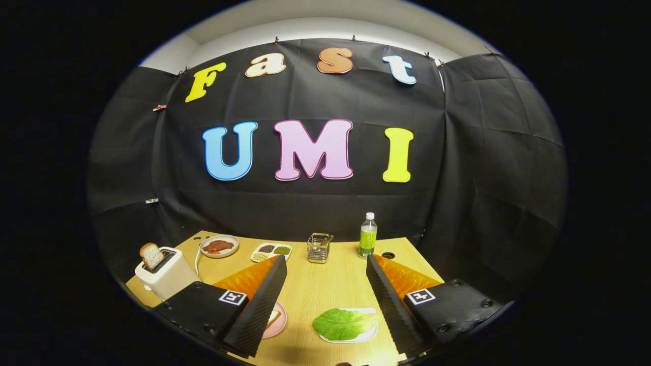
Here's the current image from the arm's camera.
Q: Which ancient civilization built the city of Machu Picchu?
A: Machu Picchu was built by the Inca civilization in the 15th century.
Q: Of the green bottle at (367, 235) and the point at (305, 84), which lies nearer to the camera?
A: The green bottle at (367, 235)
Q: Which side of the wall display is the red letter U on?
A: The letter U is on the left side, but it is blue rather than red.
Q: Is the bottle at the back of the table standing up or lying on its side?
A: The bottle is standing upright.
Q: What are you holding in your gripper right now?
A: Nothing
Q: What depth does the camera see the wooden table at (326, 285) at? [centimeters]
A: ~45.5 cm
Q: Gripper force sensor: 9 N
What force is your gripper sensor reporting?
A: The gripper force sensor reports 9 N.
